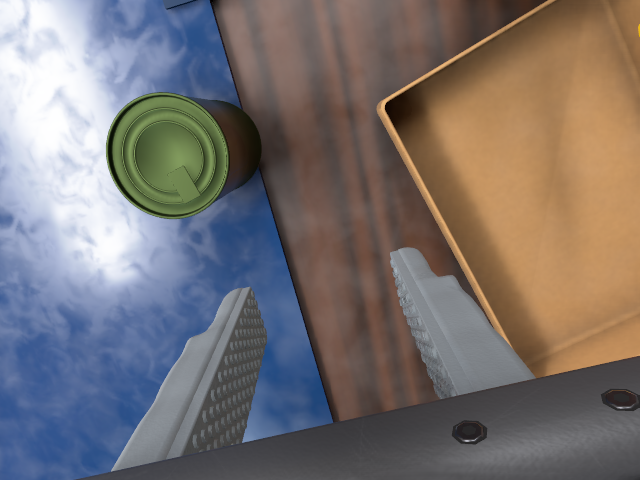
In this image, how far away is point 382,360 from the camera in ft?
1.650

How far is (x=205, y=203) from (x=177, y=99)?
7.3 centimetres

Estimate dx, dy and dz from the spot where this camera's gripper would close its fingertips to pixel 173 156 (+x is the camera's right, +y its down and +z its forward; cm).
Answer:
(-10.6, -8.1, 13.8)

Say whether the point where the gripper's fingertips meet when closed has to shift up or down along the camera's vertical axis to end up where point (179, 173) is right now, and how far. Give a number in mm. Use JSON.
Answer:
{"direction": "up", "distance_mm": 69}

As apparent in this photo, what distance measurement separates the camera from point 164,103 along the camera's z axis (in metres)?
0.313

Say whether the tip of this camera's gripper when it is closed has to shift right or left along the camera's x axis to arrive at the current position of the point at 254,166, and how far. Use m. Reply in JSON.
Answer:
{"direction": "left", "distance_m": 0.064}

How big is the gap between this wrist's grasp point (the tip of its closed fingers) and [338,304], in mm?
309

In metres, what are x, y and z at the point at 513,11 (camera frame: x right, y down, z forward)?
(0.173, -0.204, 0.409)

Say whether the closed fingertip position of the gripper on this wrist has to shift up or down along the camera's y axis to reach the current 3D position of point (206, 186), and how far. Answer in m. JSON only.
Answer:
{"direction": "up", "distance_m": 0.061}

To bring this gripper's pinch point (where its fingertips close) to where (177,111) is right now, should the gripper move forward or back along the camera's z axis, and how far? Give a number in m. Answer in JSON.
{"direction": "forward", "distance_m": 0.129}

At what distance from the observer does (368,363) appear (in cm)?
50.5

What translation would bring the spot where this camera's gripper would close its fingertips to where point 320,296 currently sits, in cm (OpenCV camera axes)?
(-0.2, 3.8, 30.3)

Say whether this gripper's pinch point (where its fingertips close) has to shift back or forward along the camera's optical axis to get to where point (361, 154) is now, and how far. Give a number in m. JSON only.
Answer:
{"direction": "forward", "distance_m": 0.263}

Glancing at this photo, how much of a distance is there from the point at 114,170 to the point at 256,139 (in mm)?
137

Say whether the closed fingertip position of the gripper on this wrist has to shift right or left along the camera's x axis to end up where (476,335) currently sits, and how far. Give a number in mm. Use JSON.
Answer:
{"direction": "right", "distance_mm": 33}

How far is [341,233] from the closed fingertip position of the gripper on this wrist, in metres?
0.287

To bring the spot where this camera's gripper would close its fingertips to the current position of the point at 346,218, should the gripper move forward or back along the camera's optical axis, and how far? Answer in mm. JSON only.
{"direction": "forward", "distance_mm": 280}

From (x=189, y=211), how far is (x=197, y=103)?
76 mm

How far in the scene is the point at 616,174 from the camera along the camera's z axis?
0.437m

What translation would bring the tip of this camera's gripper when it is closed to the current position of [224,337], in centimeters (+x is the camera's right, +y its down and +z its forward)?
(-3.2, 0.8, -4.2)
